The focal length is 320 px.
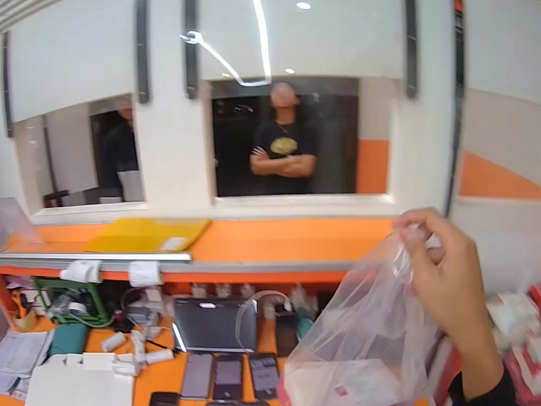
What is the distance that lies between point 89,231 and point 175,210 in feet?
0.948

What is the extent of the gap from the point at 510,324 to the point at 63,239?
134.3 centimetres

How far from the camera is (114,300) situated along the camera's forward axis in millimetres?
937

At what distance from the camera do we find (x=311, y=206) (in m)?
0.963

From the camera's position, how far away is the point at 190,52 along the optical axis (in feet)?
2.870

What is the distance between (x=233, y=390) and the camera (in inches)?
28.55

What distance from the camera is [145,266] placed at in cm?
74.5

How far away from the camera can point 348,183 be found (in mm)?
2654

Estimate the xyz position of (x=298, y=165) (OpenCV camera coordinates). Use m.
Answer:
(0.171, -0.231, 1.966)

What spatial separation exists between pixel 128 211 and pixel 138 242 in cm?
23.5

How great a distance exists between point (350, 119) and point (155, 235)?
2049 mm

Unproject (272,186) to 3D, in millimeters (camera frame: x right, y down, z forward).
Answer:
(11, -120, 2313)

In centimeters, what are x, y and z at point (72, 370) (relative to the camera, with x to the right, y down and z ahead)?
(-59.6, 47.2, 72.2)

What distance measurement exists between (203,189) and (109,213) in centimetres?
36.6

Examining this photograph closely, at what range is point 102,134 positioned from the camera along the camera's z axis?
1400 mm

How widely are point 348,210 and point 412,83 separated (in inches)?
17.57

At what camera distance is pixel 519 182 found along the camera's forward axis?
1.207 m

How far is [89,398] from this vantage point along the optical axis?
64.8 centimetres
